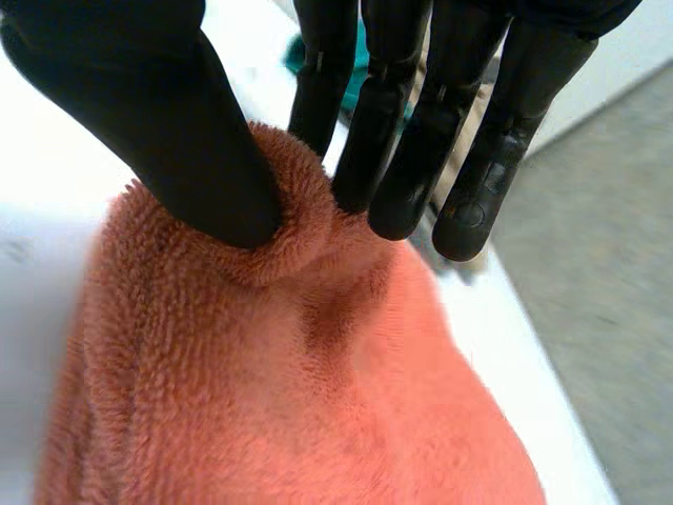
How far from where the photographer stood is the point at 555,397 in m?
0.553

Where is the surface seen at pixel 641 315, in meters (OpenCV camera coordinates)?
(0.436, 0.093, 0.579)

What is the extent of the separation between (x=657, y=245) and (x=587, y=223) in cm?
10.8

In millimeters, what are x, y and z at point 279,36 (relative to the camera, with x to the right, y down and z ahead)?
(-63, -248, 480)

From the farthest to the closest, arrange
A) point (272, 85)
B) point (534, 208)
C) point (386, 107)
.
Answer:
point (534, 208) > point (272, 85) > point (386, 107)

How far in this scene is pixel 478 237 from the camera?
11.8 cm

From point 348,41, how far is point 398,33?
0.071 ft

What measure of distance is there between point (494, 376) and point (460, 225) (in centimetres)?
34.0

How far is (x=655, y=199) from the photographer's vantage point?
630 mm

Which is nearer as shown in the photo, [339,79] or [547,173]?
[339,79]

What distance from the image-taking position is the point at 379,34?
0.125 metres

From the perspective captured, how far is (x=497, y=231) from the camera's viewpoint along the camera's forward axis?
808 millimetres

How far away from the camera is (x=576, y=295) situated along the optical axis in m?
0.652

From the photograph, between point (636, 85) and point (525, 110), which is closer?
point (525, 110)

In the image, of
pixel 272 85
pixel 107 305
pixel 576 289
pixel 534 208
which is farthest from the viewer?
pixel 534 208

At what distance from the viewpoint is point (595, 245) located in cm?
66.3

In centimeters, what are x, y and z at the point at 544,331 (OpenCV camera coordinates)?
(34.0, 13.3, 66.3)

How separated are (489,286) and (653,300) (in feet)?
0.745

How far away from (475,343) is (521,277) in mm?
371

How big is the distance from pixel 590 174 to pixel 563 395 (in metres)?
0.387

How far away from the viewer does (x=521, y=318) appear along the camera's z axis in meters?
0.652

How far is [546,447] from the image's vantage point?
0.408m

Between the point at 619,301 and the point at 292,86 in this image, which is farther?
the point at 619,301
